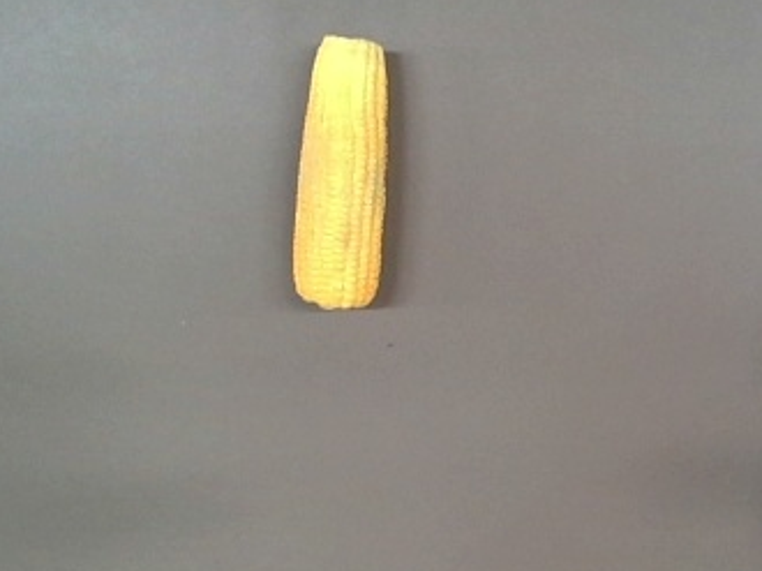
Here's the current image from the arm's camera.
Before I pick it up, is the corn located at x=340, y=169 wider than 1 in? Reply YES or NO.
YES
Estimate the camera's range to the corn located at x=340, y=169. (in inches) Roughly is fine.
~20 in
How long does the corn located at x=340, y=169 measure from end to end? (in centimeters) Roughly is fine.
~15 cm
